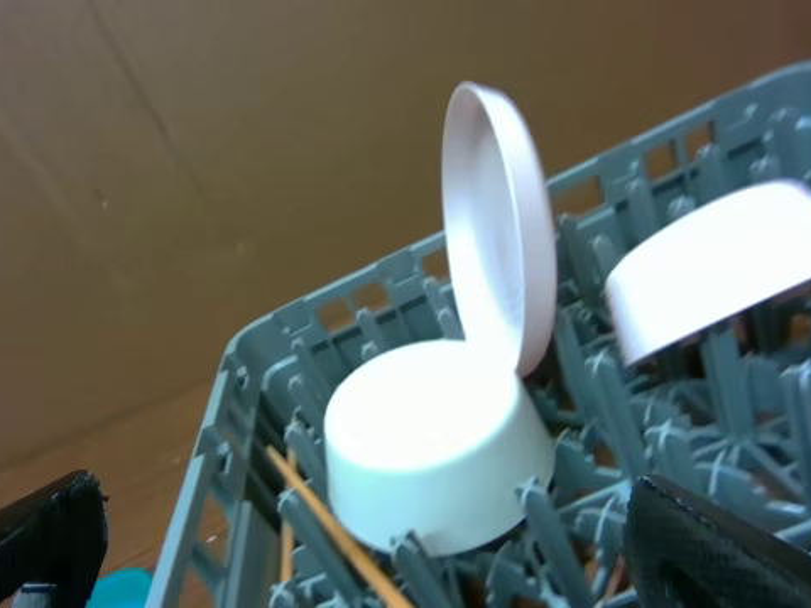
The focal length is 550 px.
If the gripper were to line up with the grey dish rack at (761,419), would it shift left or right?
For the grey dish rack at (761,419), it's right.
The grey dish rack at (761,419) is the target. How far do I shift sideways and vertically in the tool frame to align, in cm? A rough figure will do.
Move 20 centimeters right and 9 centimeters down.
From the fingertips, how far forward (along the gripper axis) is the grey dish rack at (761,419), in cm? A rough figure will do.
That'd be 15 centimeters.
